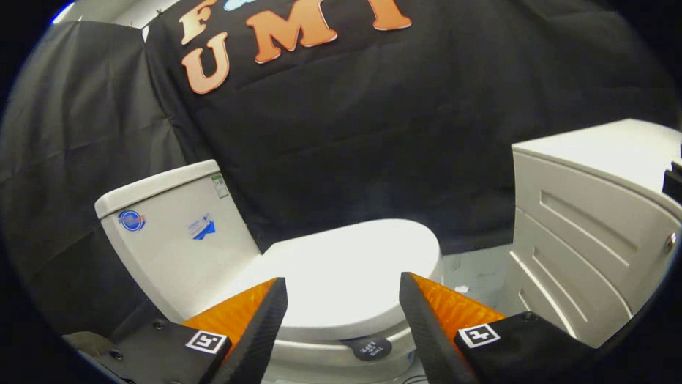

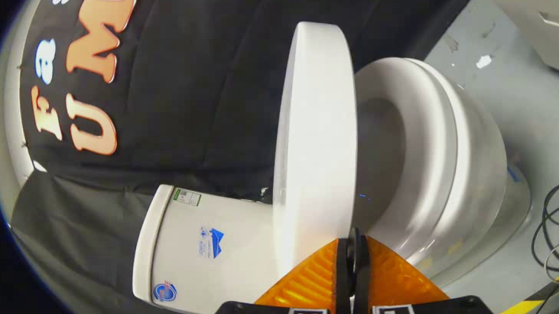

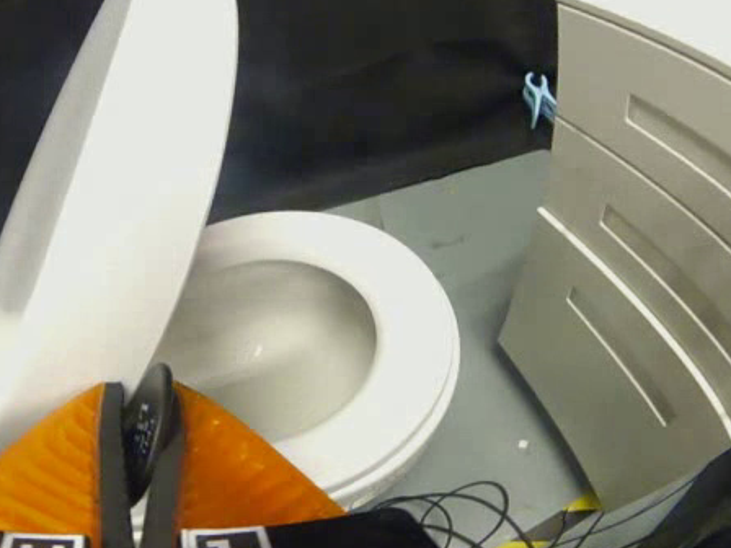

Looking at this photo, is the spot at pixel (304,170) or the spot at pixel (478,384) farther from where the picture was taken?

The spot at pixel (304,170) is further away.

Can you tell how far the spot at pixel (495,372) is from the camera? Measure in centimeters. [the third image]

It's 90 cm away.

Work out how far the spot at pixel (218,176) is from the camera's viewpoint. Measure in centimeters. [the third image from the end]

About 67 cm.

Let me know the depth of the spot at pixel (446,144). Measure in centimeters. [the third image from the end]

Its depth is about 106 cm.

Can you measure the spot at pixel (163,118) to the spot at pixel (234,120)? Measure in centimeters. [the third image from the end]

I'd say 57 cm.

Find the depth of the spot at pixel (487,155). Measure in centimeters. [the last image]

The camera is 135 cm from the spot at pixel (487,155).

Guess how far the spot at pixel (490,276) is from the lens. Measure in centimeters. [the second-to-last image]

Looks like 35 cm.

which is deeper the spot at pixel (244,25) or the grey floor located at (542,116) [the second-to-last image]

My answer is the spot at pixel (244,25).

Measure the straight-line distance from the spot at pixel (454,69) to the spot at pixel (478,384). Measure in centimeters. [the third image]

My estimate is 79 cm.

